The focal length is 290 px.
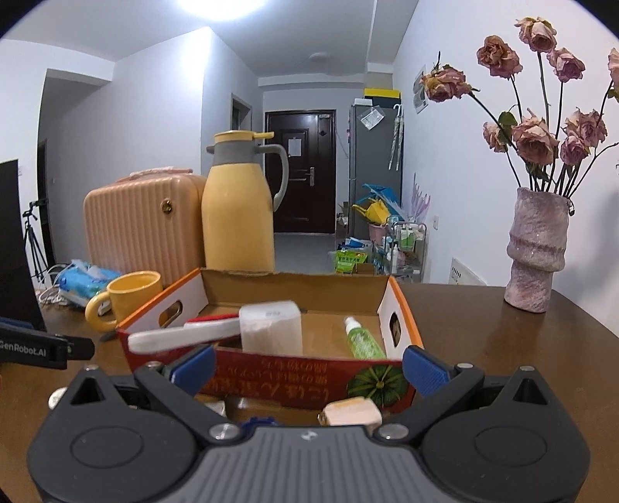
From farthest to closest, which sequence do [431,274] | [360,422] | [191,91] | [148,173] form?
[191,91] > [431,274] > [148,173] > [360,422]

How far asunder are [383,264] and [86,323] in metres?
2.16

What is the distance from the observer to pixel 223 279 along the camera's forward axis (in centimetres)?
47.8

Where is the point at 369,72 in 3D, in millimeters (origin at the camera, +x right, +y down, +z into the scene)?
(764, -2661, 2957)

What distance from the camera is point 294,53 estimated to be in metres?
2.96

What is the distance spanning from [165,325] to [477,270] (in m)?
1.24

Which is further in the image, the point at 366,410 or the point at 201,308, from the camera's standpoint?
the point at 201,308

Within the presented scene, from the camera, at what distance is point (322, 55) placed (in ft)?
9.87

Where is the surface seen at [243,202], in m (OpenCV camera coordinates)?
(-0.118, -0.135, 0.486)

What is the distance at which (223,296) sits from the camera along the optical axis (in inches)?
19.25

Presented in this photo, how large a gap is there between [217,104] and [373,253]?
234.5cm

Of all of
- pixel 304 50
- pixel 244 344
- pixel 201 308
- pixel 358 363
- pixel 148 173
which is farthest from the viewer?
pixel 304 50

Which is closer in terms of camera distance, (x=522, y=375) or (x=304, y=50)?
(x=522, y=375)

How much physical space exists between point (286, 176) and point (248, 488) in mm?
516

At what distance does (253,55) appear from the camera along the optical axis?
2943 millimetres

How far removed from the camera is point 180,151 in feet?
8.08

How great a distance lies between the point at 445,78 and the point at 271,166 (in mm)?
4626

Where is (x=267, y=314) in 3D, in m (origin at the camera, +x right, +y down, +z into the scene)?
(-0.043, 0.036, 0.291)

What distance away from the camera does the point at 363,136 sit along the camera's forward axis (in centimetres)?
270.1

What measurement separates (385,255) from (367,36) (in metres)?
2.60

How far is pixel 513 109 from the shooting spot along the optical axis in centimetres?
69.7

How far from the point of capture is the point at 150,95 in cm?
226.1

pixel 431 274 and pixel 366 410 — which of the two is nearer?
pixel 366 410
